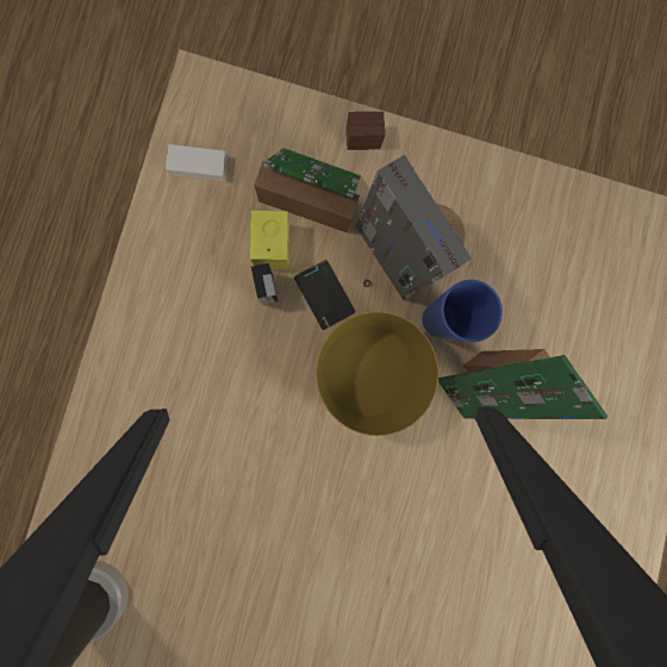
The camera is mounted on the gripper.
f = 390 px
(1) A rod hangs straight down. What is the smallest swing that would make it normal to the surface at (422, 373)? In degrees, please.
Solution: 81°
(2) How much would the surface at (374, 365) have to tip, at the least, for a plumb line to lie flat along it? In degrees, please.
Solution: 90°
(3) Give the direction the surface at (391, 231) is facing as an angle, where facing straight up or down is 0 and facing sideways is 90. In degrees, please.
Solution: 90°
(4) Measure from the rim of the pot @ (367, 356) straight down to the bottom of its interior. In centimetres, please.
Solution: 7.5 cm
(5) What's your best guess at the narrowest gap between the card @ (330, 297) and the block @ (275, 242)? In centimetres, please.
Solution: 1.3 cm
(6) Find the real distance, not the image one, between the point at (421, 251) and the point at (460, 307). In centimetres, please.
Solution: 16.0 cm
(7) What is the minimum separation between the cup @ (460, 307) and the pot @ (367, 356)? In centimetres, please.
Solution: 2.0 cm
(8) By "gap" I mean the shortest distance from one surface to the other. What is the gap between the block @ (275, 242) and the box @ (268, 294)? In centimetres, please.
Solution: 0.6 cm
